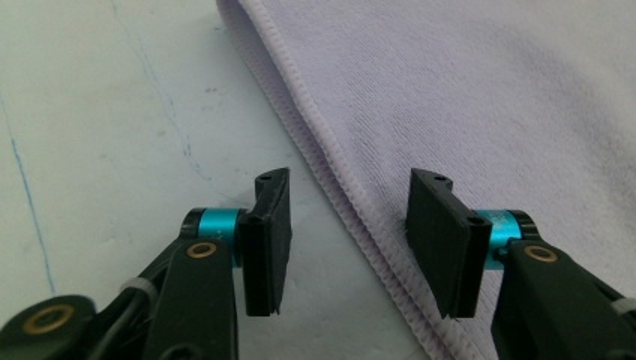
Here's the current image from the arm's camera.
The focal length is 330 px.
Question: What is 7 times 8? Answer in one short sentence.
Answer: Seven times eight is 56.

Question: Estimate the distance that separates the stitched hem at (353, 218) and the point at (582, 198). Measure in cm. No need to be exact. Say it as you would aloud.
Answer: eight centimetres

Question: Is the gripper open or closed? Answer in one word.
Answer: Open

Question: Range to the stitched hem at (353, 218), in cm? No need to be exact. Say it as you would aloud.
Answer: eleven centimetres

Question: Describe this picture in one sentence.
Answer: A pale lavender cloth with stitched edges lies on a whitish surface with blue marks, seen between the two black fingers of a robot gripper.

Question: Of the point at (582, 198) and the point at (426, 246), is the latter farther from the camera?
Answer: no

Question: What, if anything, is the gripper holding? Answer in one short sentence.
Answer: The gripper isn't holding anything.

